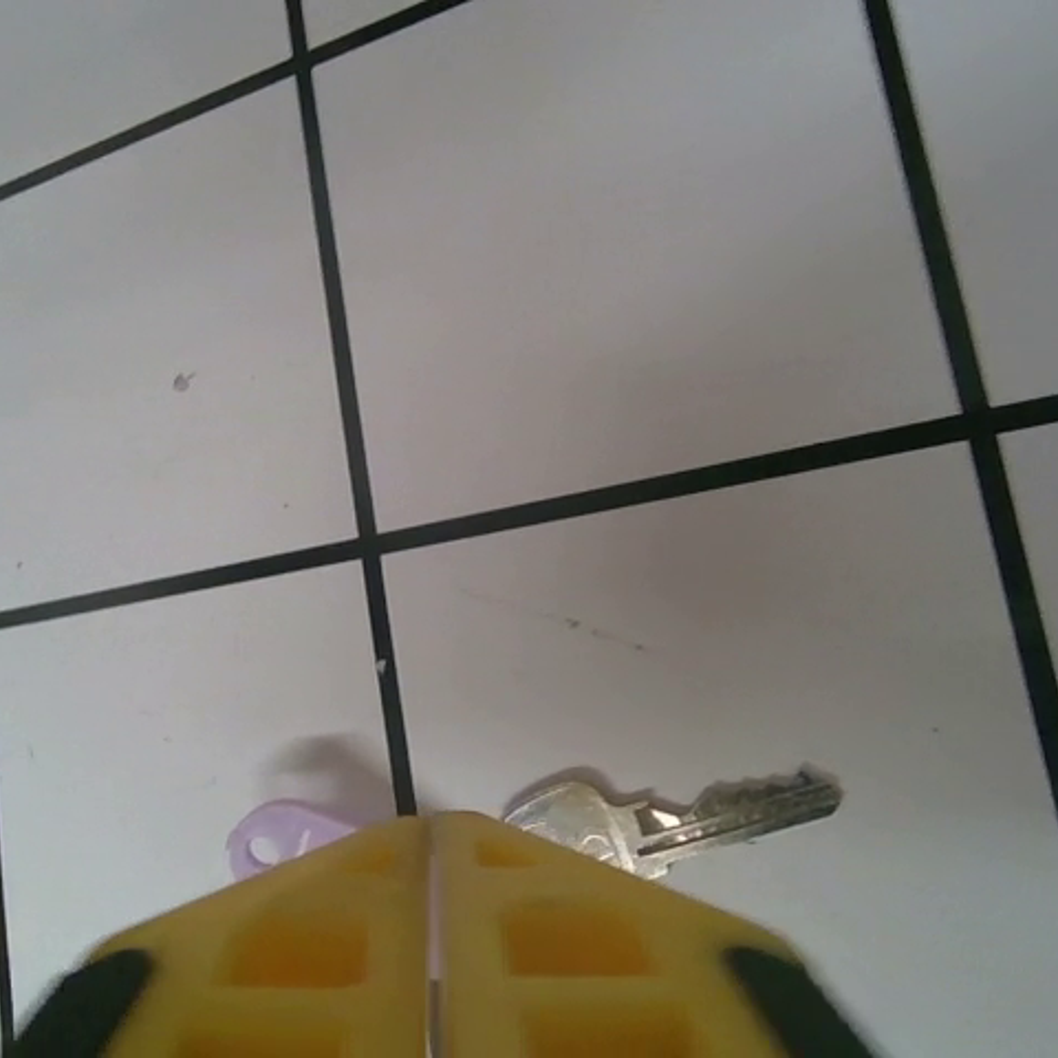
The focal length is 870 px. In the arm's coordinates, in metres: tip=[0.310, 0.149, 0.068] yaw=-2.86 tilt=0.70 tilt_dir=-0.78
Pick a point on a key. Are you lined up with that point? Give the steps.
Key: pixel (640, 836)
Going straight down, the gripper lands at: (562, 783)
Error right in the picture: about 0.012 m
Error up in the picture: about -0.009 m
Picture right, in the arm's axes = (cos(yaw), sin(yaw)) = (cos(-2.86), sin(-2.86)) = (-0.961, -0.278)
Picture up, in the arm's axes = (-sin(yaw), cos(yaw)) = (0.278, -0.961)
Move = error right * picture right + error up * picture up = 0.012 * (-0.961, -0.278) + (-0.009) * (0.278, -0.961) = (-0.014, 0.005) m
Target = tip + move = (0.310, 0.149) + (-0.014, 0.005) = (0.296, 0.154) m
Distance to move = sqrt((-0.014)^2 + 0.005^2) = 0.015 m
Lined up (within 0.02 m)? 0.015 < 0.02, so yes
